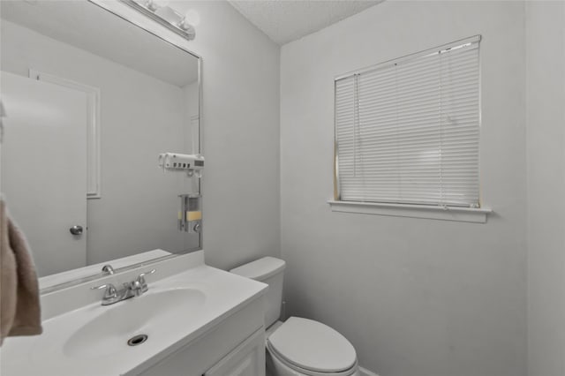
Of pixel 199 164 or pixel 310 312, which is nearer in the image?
pixel 199 164

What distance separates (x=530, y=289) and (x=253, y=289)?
1.21 metres

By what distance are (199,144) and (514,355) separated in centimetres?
182

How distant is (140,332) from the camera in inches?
35.2

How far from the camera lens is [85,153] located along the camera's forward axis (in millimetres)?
913

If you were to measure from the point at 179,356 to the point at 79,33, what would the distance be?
46.5 inches

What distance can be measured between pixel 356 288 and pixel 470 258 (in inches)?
25.3

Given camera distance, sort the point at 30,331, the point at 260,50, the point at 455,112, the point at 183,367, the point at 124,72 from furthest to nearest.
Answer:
the point at 260,50 > the point at 455,112 > the point at 124,72 > the point at 183,367 > the point at 30,331

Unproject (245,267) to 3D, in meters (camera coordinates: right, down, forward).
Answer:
(-0.22, 0.47, 1.43)

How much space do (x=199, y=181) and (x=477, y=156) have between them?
1397mm

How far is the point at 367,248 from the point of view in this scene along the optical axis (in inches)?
58.6

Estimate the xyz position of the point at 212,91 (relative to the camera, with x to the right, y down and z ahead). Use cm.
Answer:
(-39, -54, 135)

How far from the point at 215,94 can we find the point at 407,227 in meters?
1.32

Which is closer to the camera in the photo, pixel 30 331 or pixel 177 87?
pixel 30 331

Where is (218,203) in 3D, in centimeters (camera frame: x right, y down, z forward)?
(-37, 9, 139)

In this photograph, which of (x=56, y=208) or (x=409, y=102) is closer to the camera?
(x=56, y=208)

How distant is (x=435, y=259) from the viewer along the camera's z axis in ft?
4.23

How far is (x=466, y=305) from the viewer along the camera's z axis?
3.99 ft

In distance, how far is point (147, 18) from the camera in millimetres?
1081

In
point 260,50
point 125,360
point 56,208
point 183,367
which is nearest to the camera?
point 125,360

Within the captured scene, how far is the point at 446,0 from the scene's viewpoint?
4.02 ft

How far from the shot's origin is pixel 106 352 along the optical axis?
2.54 ft

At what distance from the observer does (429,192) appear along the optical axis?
1303 millimetres
